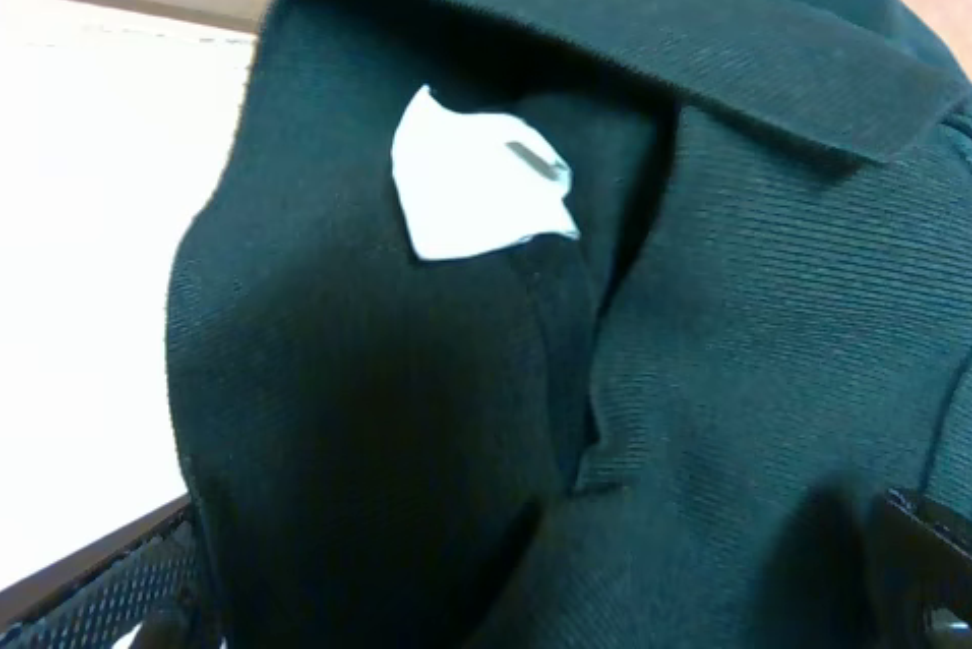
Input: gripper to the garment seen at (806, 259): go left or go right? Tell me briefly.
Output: Easy: right.
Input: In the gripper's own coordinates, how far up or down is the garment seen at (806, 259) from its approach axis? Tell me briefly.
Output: The gripper should go 0.036 metres up.
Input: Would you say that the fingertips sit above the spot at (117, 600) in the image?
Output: Yes.
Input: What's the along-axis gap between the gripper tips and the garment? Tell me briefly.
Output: About 0.013 metres, forward only.
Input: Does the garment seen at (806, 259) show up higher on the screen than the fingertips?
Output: Yes.
